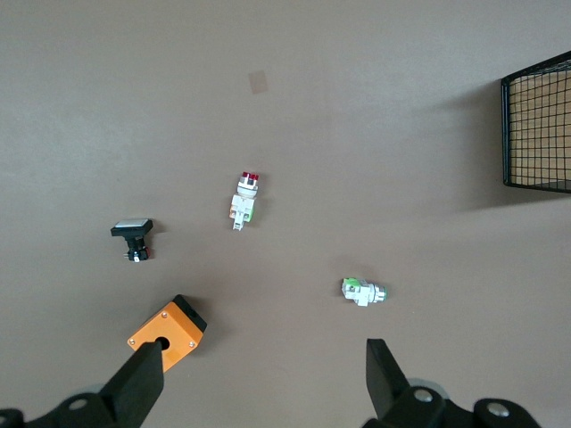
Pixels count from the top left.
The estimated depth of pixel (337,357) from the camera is 0.568 m.
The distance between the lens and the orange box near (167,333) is 0.487 m.
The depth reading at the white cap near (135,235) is 0.495 m.
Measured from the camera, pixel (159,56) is 0.487 m away.
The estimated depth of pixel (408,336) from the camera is 0.562 m.
